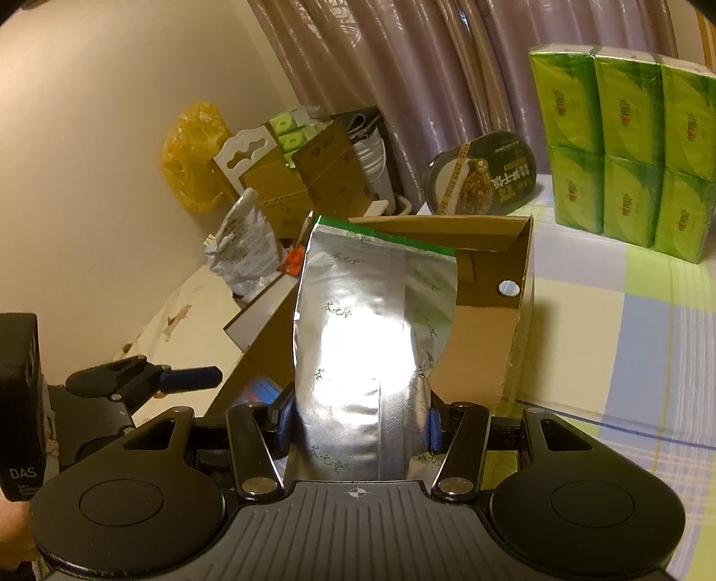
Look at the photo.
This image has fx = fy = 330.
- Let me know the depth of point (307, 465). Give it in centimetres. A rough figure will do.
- about 10 centimeters
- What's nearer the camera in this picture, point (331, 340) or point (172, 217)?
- point (331, 340)
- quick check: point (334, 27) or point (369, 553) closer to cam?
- point (369, 553)
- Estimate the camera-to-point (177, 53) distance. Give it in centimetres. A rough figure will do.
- about 96 centimeters
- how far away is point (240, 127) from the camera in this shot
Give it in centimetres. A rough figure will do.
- about 130 centimeters
